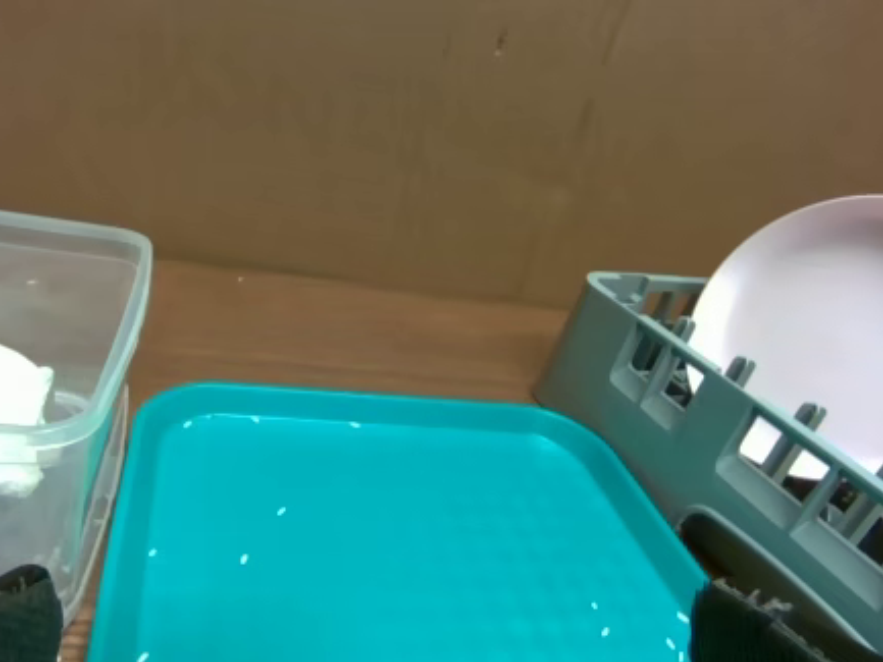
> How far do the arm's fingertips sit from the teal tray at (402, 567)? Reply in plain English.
243 millimetres.
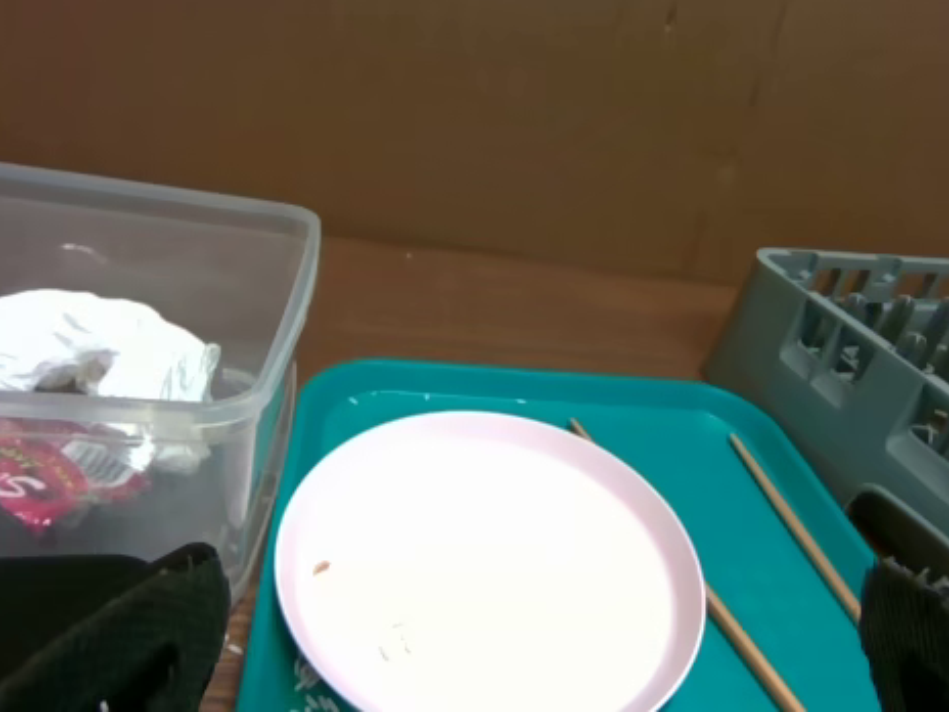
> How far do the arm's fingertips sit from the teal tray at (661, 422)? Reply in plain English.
354 millimetres.
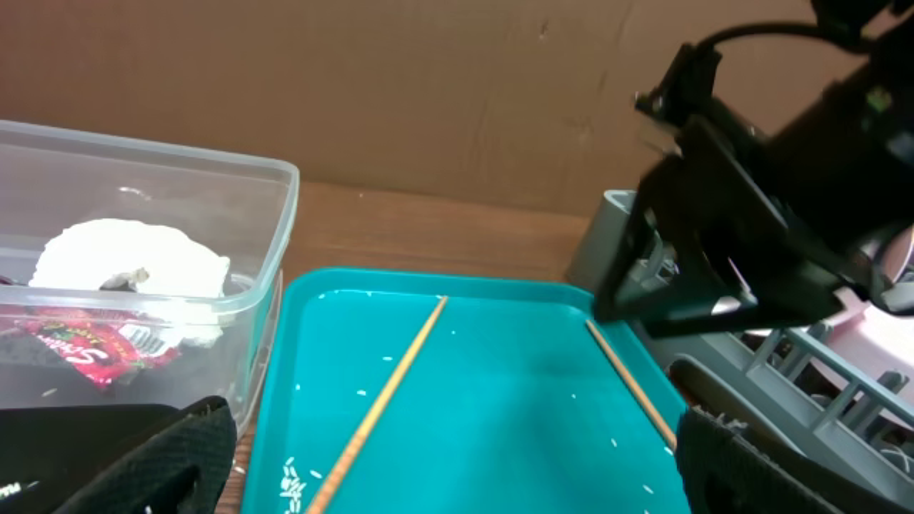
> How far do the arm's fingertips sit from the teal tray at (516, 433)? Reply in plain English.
233 millimetres.
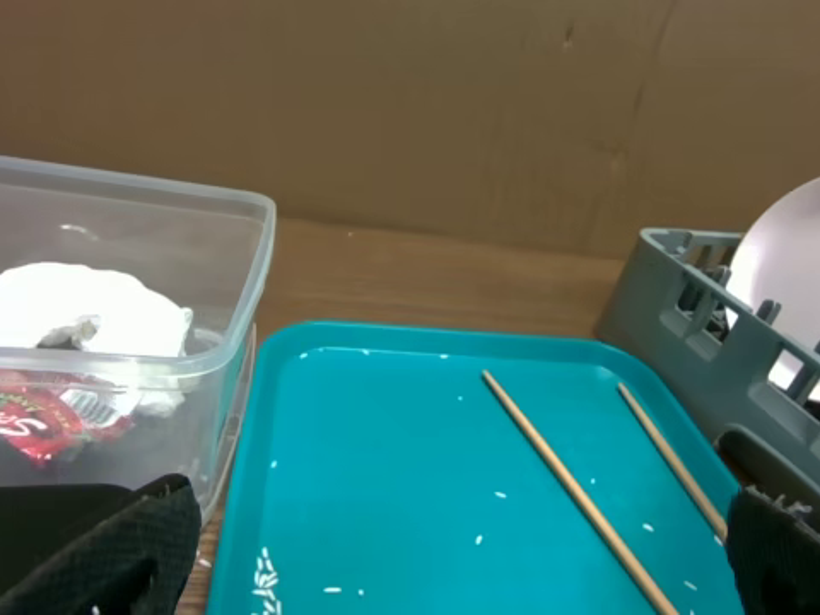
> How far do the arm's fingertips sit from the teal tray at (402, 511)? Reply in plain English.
213 millimetres.
